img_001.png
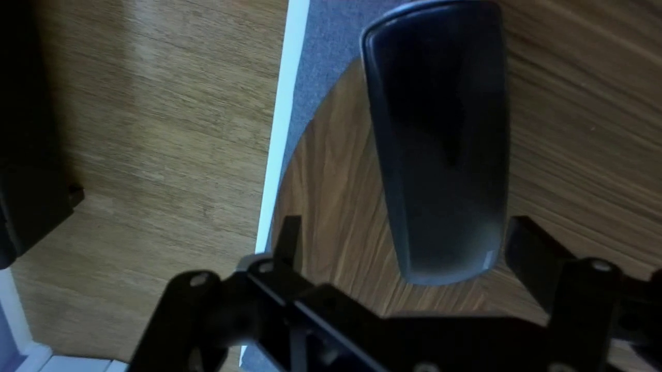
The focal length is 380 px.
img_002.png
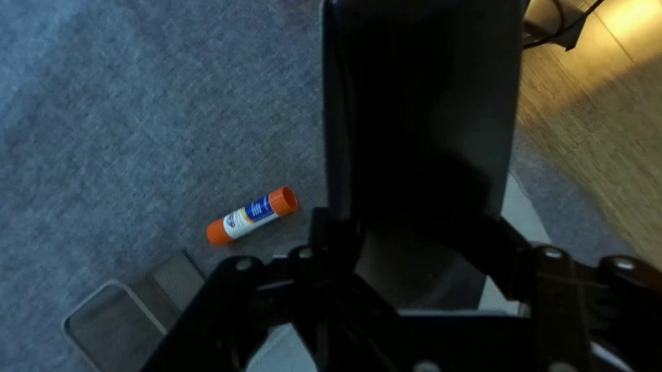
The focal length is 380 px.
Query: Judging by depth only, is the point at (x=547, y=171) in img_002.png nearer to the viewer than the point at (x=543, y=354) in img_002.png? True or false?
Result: False.
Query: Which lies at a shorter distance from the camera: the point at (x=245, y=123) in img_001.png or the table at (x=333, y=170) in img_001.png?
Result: The table at (x=333, y=170) in img_001.png.
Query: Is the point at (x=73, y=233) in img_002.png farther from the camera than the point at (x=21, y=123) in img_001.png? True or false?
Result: False.
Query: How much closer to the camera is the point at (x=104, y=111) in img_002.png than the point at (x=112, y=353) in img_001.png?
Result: 69.1 in.
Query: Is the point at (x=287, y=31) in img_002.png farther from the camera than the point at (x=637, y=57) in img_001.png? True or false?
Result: True.
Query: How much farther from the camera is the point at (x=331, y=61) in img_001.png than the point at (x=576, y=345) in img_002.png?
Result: 25.0 in.
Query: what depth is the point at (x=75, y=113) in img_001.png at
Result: 51.6 in.
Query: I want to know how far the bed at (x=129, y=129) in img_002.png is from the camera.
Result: 16.6 in.
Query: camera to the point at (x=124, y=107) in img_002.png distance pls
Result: 16.4 in.
